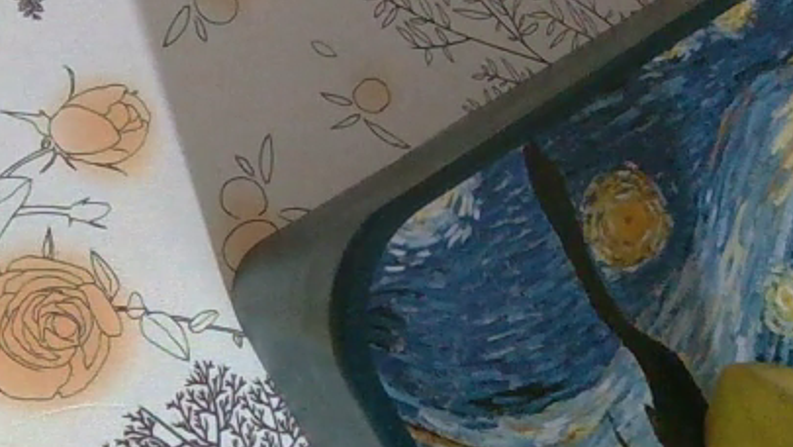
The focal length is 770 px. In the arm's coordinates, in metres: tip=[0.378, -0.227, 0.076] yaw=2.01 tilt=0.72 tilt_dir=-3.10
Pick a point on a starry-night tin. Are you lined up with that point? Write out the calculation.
Starry-night tin: pixel (772, 210)
Going straight down, the gripper lands at: (323, 413)
Offset right in the image ≈ 0.058 m
Offset up in the image ≈ 0.024 m
Image right, in the arm's axes = (cos(yaw), sin(yaw)) = (cos(2.01), sin(2.01)) = (-0.425, 0.905)
Image up, in the arm's axes = (-sin(yaw), cos(yaw)) = (-0.905, -0.425)
Move = offset right · image right + offset up · image up = 0.058 · (-0.425, 0.905) + 0.024 · (-0.905, -0.425) = (-0.046, 0.042) m
New position = tip + move = (0.378, -0.227) + (-0.046, 0.042) = (0.332, -0.185) m
Length of the move = √((-0.046)² + 0.042²) = 0.062 m
Lined up (within 0.02 m)? 0.062 ≥ 0.02, so no
